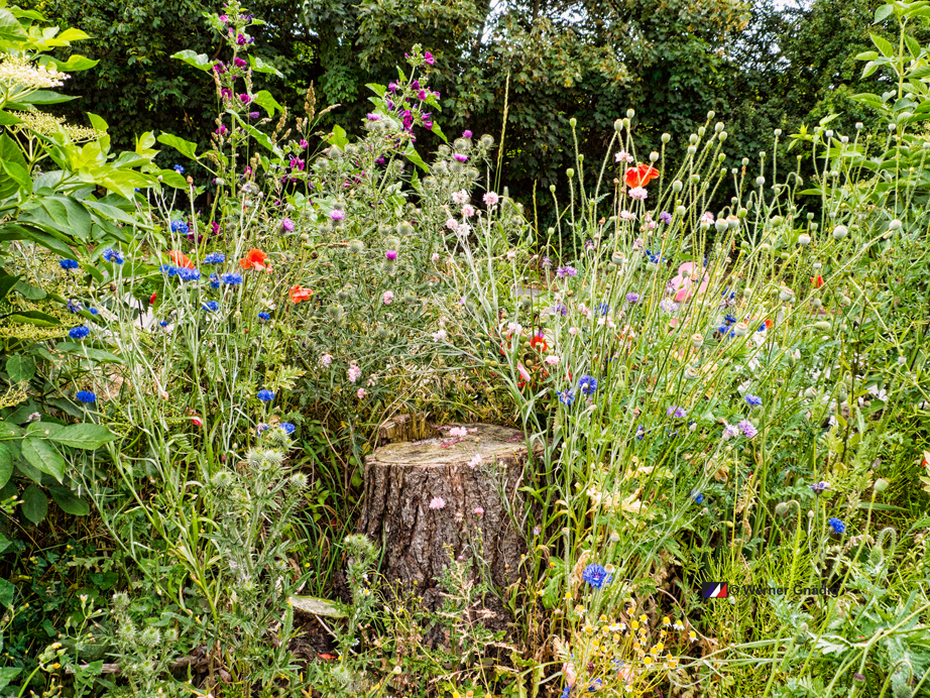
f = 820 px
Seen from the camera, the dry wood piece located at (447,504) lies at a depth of 5.0 feet.
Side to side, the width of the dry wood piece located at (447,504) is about 1.1 feet.
